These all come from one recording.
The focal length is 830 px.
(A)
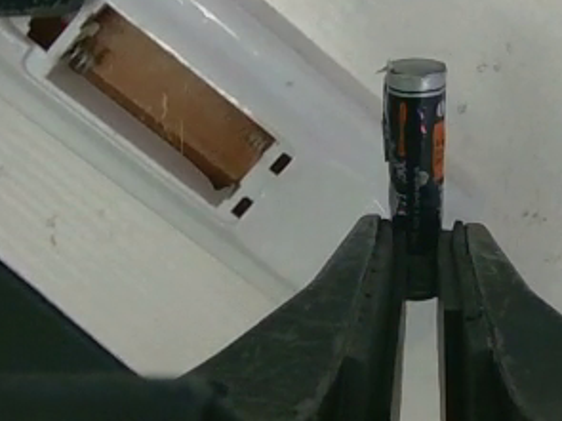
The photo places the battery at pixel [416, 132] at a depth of 0.13m.
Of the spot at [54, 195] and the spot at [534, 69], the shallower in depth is the spot at [534, 69].
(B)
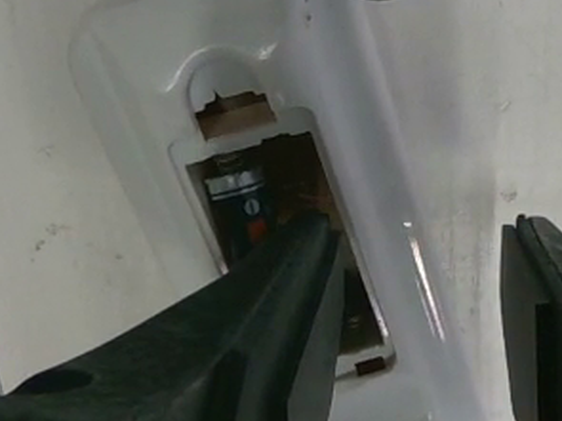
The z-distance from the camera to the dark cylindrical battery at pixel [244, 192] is 0.14m.
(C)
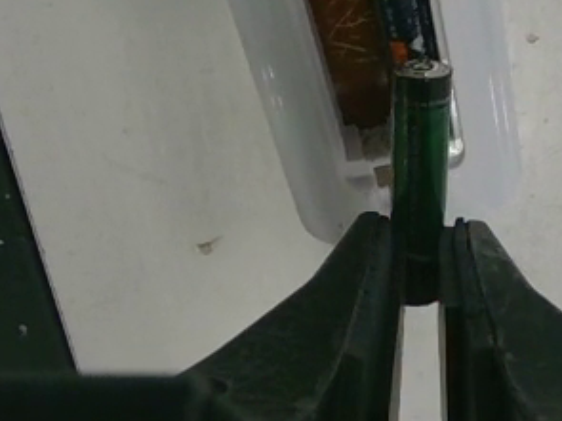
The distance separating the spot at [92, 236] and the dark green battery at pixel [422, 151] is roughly 0.10m.
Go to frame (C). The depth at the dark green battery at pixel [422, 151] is 0.13m.
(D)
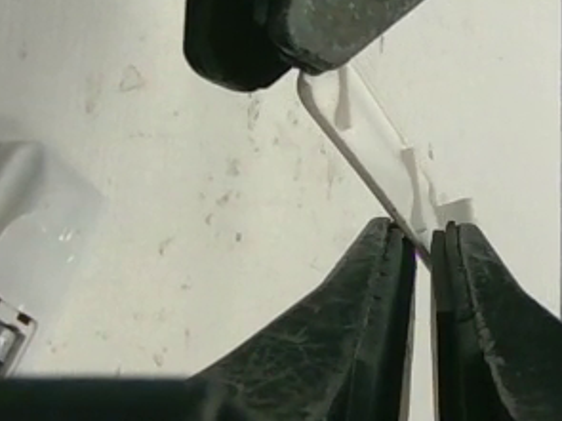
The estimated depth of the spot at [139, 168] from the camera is 0.36m.
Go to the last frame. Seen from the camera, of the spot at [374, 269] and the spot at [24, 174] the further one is the spot at [24, 174].
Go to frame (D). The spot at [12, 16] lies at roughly 0.32m from the camera.
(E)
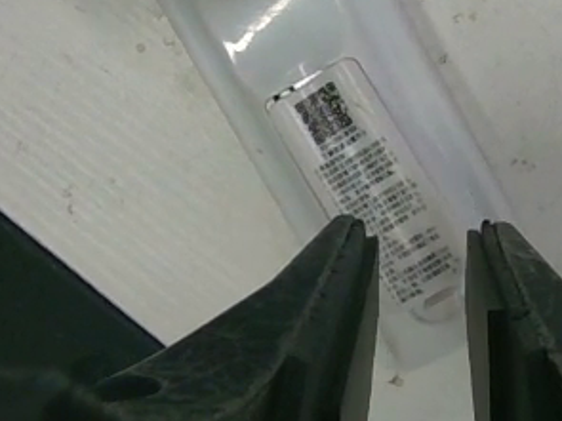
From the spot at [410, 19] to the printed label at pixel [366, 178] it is 0.04m.
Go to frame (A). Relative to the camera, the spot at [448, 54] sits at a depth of 0.19m.
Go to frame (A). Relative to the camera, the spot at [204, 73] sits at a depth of 0.19m.
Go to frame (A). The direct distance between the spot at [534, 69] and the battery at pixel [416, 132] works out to 0.07m.
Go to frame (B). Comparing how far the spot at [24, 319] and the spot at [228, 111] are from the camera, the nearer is the spot at [228, 111].
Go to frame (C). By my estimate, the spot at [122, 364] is 0.23m from the camera.
